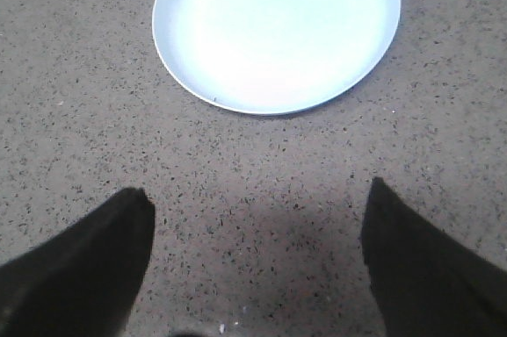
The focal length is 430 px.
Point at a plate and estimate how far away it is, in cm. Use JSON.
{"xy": [271, 20], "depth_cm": 34.0}
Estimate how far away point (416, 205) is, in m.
0.262
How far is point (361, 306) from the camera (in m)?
0.243
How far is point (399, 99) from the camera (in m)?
0.294
